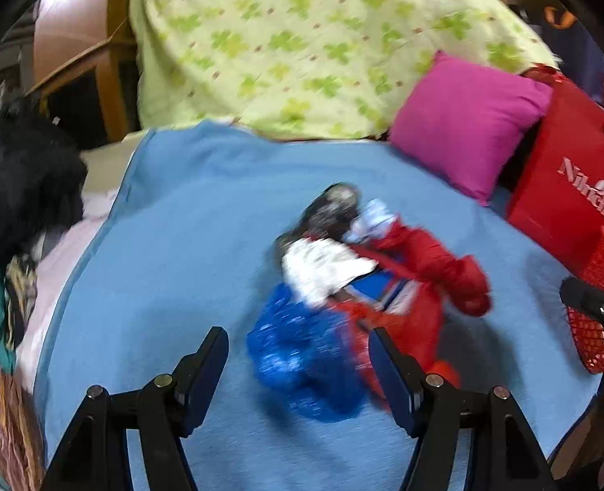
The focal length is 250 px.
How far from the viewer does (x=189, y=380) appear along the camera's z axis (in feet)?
0.226

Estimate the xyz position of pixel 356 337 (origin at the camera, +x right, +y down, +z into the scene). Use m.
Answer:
(0.032, 0.053, 0.136)

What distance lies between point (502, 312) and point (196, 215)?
43.2 centimetres

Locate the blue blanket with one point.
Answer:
(183,240)

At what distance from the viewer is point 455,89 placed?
0.408 meters

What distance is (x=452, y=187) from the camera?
0.452 meters

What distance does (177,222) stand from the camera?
13.37 inches

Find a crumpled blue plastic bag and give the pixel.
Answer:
(301,354)

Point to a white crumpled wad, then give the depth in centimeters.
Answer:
(322, 268), 18.9 centimeters

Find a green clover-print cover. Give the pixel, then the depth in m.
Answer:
(297,56), 0.690 m

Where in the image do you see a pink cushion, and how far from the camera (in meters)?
[468, 121], 0.383 meters

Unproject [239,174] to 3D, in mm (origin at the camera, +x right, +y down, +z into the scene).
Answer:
(-120, -140, 459)

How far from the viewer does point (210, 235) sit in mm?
315

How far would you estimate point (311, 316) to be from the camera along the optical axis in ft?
0.505

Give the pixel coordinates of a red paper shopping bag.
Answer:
[570, 191]

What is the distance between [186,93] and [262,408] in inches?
37.35

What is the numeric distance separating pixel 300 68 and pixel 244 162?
508 millimetres

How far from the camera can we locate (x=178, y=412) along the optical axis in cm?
5.9

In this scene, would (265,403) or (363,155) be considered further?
(363,155)

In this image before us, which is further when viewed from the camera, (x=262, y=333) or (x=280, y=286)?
(x=280, y=286)

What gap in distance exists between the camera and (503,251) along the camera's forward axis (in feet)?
0.984

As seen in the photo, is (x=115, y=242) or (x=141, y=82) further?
(x=141, y=82)

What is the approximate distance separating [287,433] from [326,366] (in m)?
0.070
